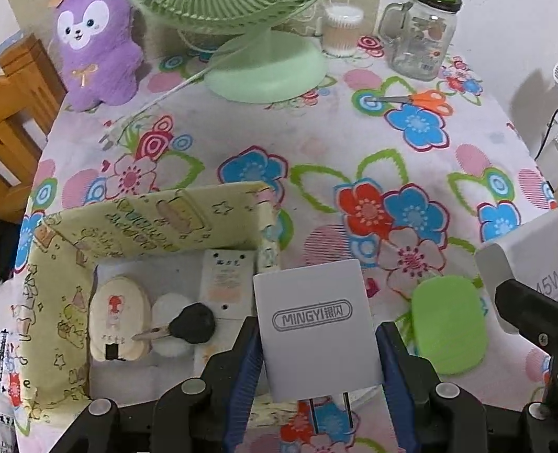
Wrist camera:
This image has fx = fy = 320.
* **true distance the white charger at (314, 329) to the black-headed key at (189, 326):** 159 mm
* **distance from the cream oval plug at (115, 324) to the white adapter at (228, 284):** 111 mm
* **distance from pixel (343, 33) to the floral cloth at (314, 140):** 200 mm
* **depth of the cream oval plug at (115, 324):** 248 mm
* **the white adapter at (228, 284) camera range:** 254 mm
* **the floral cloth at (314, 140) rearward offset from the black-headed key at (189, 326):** 127 mm
